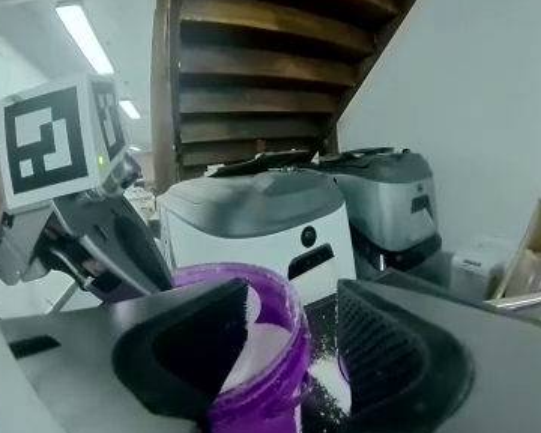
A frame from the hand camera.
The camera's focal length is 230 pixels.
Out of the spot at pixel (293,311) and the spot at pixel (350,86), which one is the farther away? I think the spot at pixel (350,86).
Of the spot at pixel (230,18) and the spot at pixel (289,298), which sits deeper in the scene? the spot at pixel (230,18)
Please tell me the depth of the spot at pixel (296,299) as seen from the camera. Its depth is about 6.8 in.
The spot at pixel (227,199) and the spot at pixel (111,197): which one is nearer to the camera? The spot at pixel (111,197) is closer to the camera.
